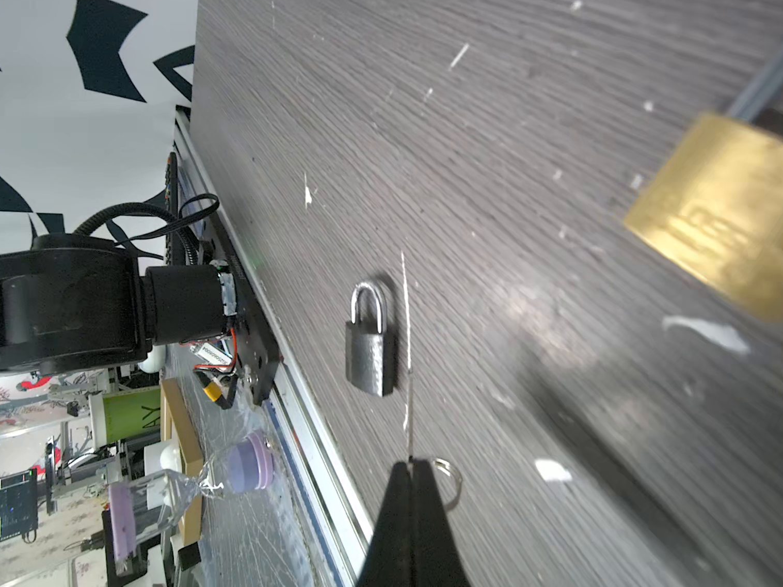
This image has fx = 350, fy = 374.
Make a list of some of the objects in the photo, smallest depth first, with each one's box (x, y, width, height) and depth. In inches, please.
- small silver padlock: [346, 281, 50, 115]; 6.4 in
- clear plastic bottle: [108, 432, 170, 129]; 8.9 in
- cardboard box: [161, 378, 43, 168]; 19.9 in

